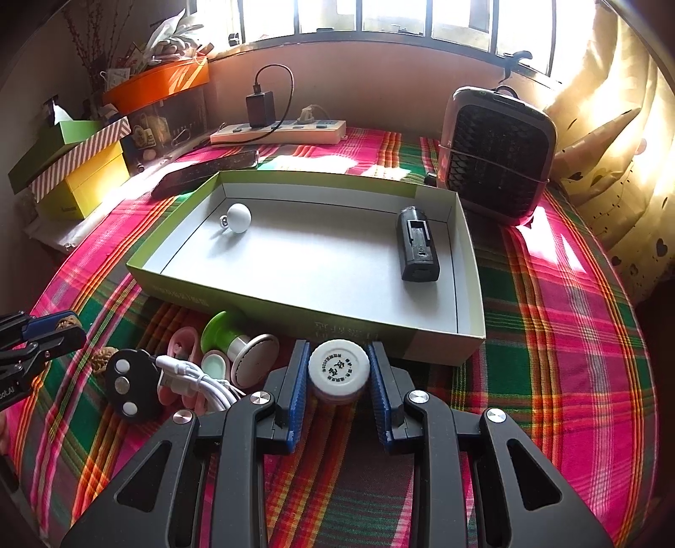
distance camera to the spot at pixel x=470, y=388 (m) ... 0.13
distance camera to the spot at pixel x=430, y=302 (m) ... 0.17
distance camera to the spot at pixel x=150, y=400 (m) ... 0.11
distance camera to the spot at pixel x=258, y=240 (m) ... 0.21
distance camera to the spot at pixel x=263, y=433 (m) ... 0.07
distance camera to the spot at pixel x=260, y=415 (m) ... 0.07
